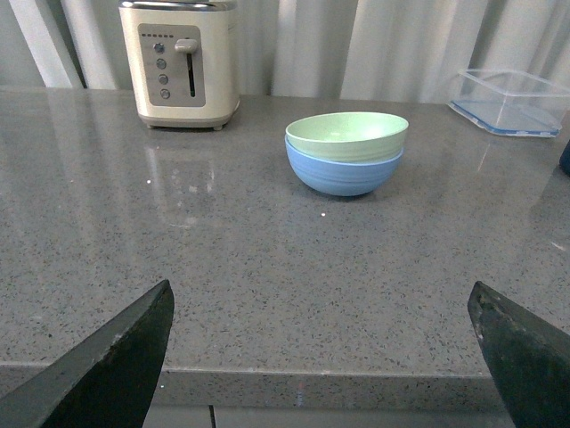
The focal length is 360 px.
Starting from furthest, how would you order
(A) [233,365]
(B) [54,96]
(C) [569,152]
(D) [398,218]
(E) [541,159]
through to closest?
1. (B) [54,96]
2. (E) [541,159]
3. (C) [569,152]
4. (D) [398,218]
5. (A) [233,365]

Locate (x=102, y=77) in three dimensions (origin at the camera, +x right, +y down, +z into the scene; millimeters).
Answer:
(-403, -314, 779)

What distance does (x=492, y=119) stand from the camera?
2.078 feet

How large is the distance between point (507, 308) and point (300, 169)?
12.31 inches

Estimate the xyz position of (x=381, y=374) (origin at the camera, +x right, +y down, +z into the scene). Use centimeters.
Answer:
(6.1, 9.8, 22.3)

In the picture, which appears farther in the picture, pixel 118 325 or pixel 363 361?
pixel 363 361

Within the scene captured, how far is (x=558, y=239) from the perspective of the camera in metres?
0.36

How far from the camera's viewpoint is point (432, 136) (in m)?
0.61

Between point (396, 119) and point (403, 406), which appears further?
point (396, 119)

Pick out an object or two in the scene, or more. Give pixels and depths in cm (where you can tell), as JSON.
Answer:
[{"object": "blue bowl", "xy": [343, 174], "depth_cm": 36.0}, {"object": "green bowl", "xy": [346, 135]}, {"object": "cream toaster", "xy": [181, 61], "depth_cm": 50.3}, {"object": "clear lidded container", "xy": [508, 103]}, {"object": "speckled grey counter", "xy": [267, 267], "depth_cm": 30.3}]

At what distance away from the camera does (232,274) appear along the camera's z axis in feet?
0.97

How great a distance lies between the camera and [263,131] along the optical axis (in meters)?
0.59

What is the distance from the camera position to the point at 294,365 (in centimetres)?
22.6

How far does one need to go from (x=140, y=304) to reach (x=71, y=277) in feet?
0.79

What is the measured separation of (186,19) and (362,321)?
0.45 m

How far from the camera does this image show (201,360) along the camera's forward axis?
22.6 centimetres

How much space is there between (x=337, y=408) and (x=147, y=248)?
206 mm

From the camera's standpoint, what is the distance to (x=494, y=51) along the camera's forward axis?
74.5cm
